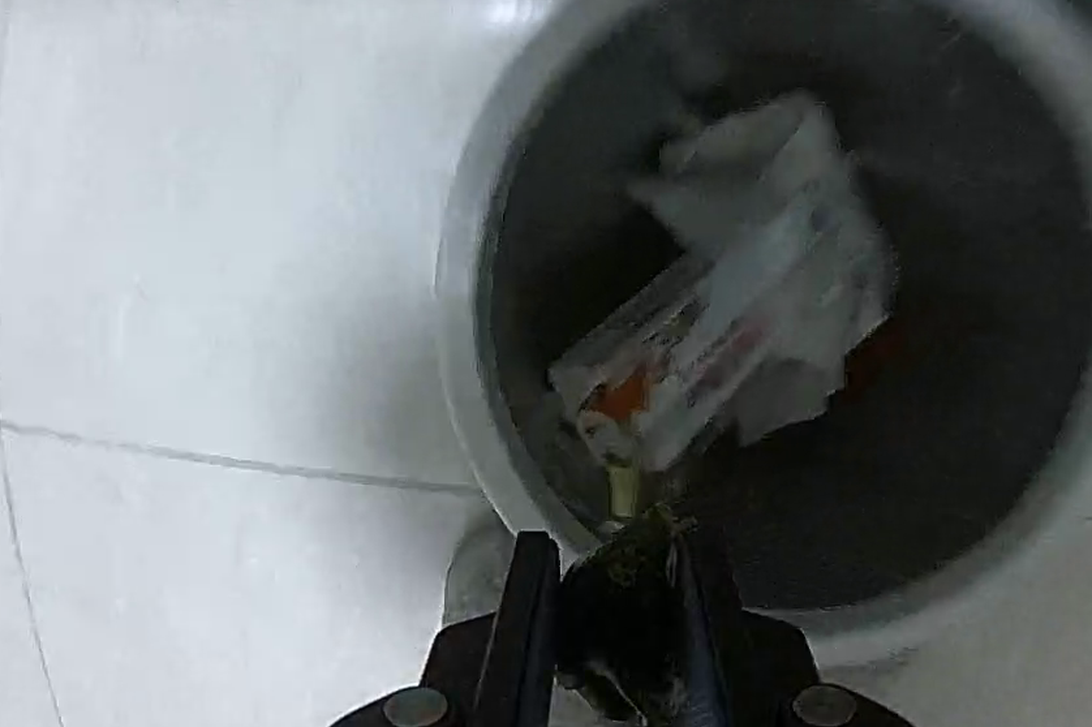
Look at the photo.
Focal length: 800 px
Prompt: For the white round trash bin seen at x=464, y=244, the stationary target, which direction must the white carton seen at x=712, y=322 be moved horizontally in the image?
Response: left

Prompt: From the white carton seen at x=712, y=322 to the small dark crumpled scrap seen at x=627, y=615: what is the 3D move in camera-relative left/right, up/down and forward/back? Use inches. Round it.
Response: left by 1 inch, down by 2 inches, back by 7 inches

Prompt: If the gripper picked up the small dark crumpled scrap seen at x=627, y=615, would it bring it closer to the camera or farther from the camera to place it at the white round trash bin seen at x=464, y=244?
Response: farther

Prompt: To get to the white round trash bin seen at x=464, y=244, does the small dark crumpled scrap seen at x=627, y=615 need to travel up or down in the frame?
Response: up

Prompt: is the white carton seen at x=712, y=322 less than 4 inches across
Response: yes

